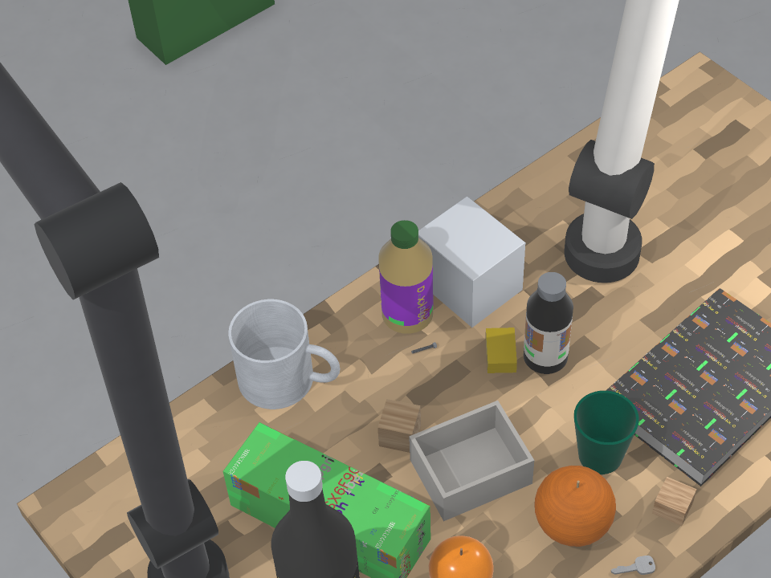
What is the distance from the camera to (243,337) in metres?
1.644

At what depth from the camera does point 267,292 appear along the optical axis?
2723 millimetres

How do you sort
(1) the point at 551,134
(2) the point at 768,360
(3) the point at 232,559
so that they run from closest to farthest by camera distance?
1. (3) the point at 232,559
2. (2) the point at 768,360
3. (1) the point at 551,134

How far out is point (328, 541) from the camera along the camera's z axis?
1.291 meters

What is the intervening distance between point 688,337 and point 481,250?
0.823 feet

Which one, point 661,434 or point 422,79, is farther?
point 422,79

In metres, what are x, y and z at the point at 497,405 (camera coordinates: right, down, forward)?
(0.119, 0.124, 1.576)

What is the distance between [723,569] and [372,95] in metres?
1.221

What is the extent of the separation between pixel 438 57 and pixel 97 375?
1.006 m

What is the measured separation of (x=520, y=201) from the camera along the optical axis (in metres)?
1.814

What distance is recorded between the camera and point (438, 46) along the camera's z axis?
311.1 centimetres

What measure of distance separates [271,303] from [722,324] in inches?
19.88

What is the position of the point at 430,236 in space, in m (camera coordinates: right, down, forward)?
(0.050, -0.059, 1.671)

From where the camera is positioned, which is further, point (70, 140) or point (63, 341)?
point (70, 140)

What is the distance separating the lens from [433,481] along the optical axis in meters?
1.524

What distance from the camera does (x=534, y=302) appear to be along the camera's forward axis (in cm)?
158.5

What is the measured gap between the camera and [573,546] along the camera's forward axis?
1497mm
